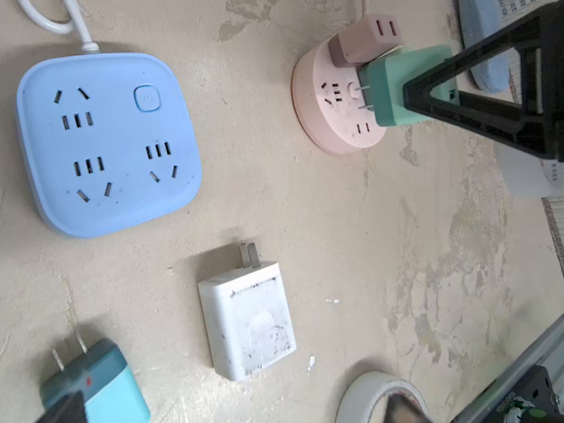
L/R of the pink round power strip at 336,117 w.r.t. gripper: right
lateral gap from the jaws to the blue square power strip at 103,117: 7 cm to the left
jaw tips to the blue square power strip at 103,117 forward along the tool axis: 14 cm
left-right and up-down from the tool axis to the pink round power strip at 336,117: 9 cm to the right and 3 cm down
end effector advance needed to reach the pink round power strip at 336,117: 24 cm
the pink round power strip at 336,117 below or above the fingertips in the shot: above
